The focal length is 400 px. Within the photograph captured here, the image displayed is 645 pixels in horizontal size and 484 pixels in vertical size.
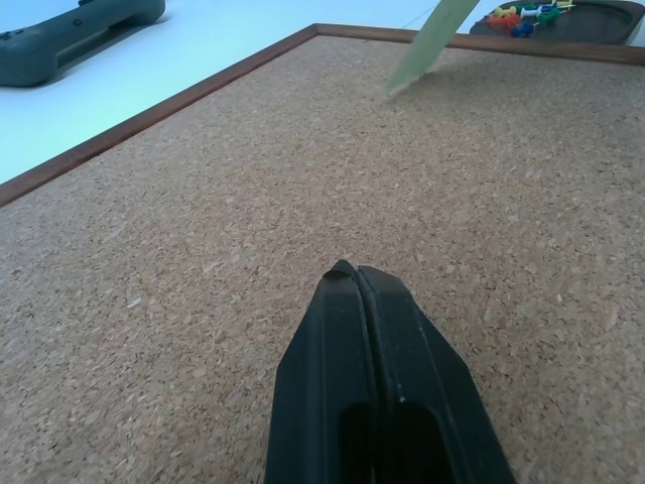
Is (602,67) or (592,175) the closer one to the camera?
(592,175)

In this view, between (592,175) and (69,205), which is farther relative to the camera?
(69,205)

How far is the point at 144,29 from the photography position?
17.42 inches

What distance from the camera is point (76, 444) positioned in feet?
0.305

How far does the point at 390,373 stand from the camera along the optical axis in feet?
0.206

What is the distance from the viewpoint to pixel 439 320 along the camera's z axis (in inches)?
4.08

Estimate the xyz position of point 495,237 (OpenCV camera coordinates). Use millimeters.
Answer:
(53, -3, 122)

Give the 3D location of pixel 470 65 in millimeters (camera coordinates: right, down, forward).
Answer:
(82, -100, 217)

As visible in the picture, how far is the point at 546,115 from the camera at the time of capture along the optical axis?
0.168 meters

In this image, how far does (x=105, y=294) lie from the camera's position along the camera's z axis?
0.417 ft

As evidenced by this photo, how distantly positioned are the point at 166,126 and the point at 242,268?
0.421 ft

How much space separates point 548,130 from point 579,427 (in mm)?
122

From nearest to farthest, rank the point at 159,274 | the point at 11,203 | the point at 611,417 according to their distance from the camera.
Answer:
1. the point at 611,417
2. the point at 159,274
3. the point at 11,203

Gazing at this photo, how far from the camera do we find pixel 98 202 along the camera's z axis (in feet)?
0.551

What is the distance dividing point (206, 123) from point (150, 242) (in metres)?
0.092

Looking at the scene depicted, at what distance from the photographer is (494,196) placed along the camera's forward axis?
0.443 ft

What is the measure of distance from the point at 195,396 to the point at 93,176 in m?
0.136
